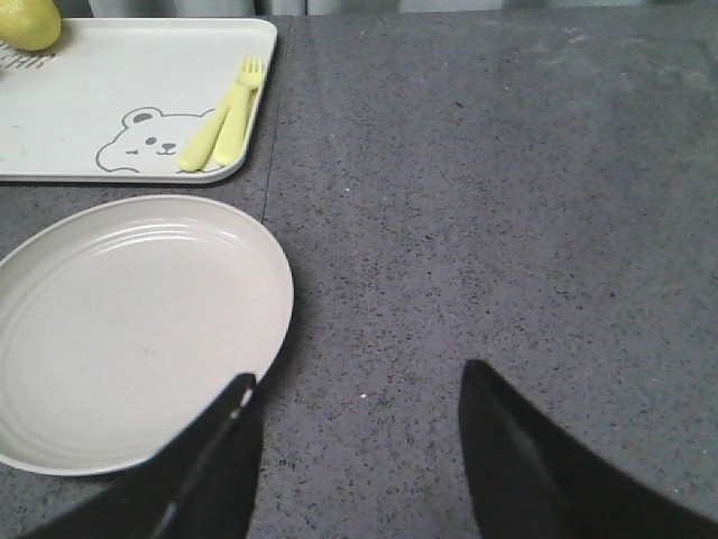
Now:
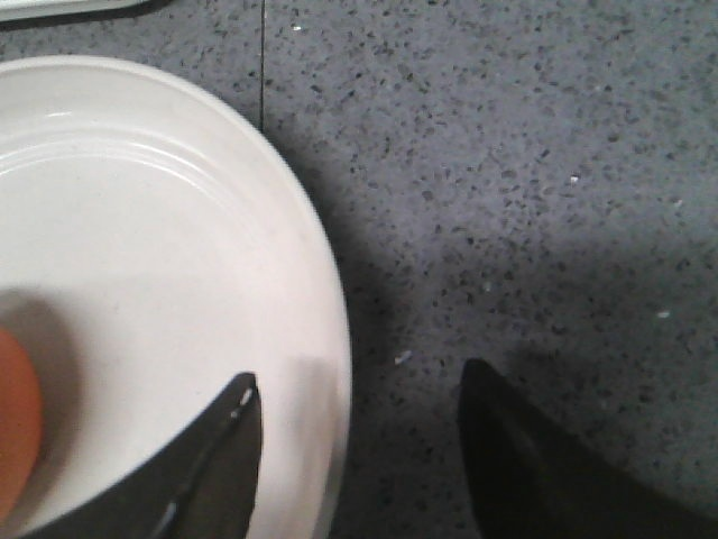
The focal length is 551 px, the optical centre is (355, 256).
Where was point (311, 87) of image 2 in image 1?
[285, 222]
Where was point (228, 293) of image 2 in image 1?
[240, 293]
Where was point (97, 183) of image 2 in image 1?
[183, 249]
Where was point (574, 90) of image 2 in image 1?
[395, 232]
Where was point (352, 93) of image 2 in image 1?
[303, 226]
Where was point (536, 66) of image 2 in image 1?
[381, 223]
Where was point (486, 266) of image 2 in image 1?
[352, 291]
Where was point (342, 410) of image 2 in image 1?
[288, 316]
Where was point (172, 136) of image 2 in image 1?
[223, 231]
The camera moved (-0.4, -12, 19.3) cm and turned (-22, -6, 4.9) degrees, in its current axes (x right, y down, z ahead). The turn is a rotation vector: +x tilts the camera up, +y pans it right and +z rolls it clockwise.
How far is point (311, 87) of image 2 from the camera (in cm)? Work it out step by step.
Match in image 1: (285, 222)
Lens distortion: small
With the camera's turn undone = (285, 222) rotated by (22, 6, -4.9) degrees = (327, -1)
Shift in y = -1 - 87 = -88 px
Pixels from centre = -1 - 256 = -257 px
Depth = (focal length * move down - pixels from centre * move ahead) / shift = (551 * (-12) - (-257) * 19.3) / (-88) = (-6612 - (-4960.1)) / (-88) = -1651.9 / (-88) = 18.8 cm
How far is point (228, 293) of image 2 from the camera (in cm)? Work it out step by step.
Match in image 1: (240, 293)
Lens distortion: small
With the camera's turn undone = (240, 293) rotated by (22, 6, -4.9) degrees = (290, 84)
Shift in y = 84 - 293 = -209 px
Pixels from centre = 84 - 256 = -172 px
Depth = (focal length * move down - pixels from centre * move ahead) / shift = (551 * (-12) - (-172) * 19.3) / (-209) = (-6612 - (-3319.6)) / (-209) = -3292.4 / (-209) = 15.8 cm
